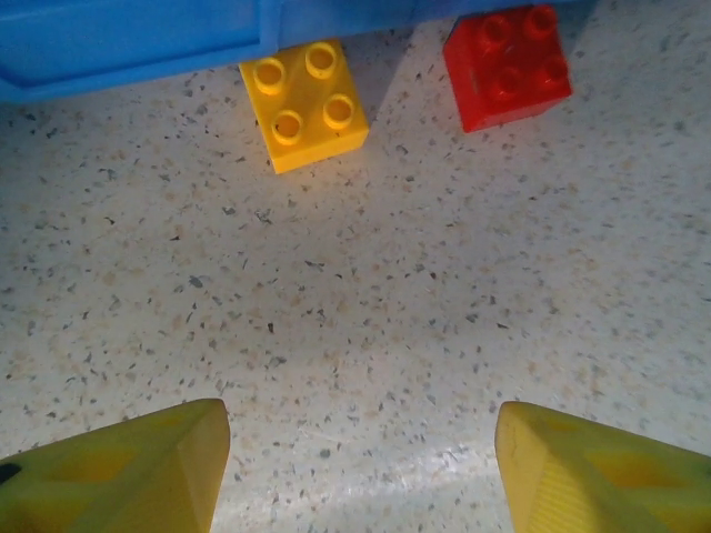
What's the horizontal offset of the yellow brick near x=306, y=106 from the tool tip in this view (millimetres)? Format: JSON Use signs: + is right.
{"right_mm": -17}
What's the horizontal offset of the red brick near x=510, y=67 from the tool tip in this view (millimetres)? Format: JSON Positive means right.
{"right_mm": 46}
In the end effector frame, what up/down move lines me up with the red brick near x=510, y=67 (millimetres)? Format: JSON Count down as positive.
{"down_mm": -67}
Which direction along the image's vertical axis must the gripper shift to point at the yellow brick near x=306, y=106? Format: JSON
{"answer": "up"}
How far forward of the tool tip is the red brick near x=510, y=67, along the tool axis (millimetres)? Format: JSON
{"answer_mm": 83}
